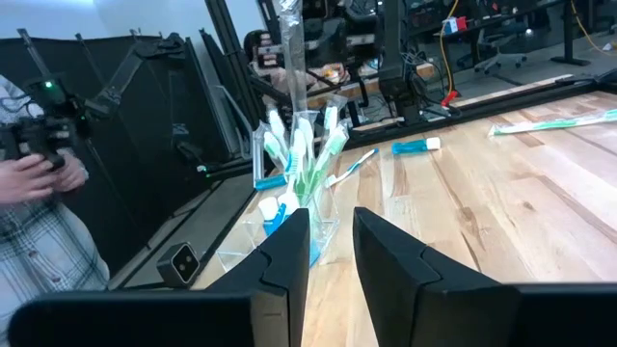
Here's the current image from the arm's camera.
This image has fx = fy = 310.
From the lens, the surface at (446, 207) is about 428 mm away.
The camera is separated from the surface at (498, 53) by 4350 mm.
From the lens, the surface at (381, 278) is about 81 mm away.
